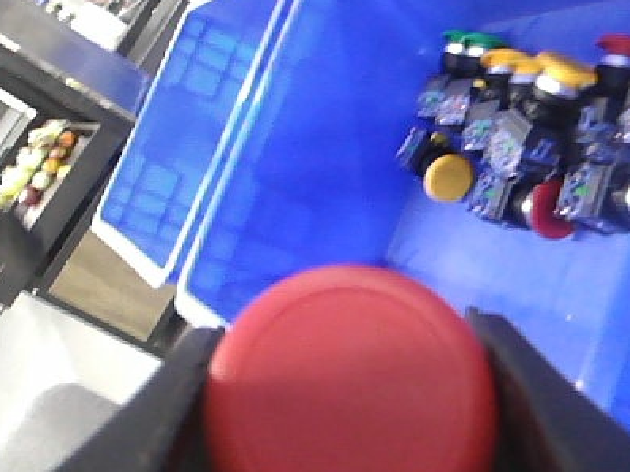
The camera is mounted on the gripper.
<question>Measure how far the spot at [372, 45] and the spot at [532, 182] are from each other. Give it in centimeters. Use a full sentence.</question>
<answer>The straight-line distance between the spot at [372, 45] and the spot at [532, 182] is 22.1 cm.</answer>
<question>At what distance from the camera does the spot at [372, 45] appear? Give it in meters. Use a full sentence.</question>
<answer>The spot at [372, 45] has a depth from the camera of 0.646 m.</answer>
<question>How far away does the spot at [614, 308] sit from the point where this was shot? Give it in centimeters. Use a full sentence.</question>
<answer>In camera coordinates, the spot at [614, 308] has a depth of 24.2 cm.</answer>
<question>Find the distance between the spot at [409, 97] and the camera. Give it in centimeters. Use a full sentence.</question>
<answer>The distance from the camera to the spot at [409, 97] is 66.5 cm.</answer>
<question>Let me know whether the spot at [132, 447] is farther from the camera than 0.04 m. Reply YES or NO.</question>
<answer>YES</answer>
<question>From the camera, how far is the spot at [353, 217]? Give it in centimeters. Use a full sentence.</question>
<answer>From where the picture was taken, the spot at [353, 217] is about 65.7 cm away.</answer>
